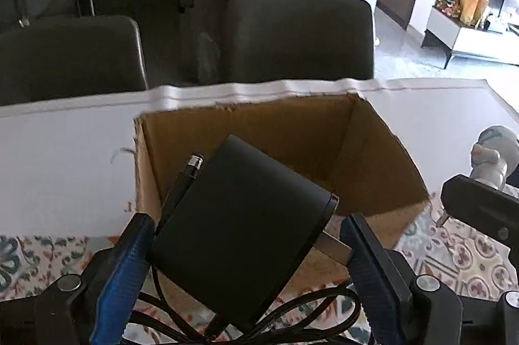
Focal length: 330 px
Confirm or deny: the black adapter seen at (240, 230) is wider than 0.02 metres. yep
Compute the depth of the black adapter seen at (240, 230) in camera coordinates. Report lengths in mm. It's about 95 millimetres away.
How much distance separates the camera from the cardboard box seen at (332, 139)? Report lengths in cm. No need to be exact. Depth: 38 centimetres.
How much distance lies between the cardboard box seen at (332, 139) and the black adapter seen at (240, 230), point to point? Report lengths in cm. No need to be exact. The distance is about 30 centimetres.
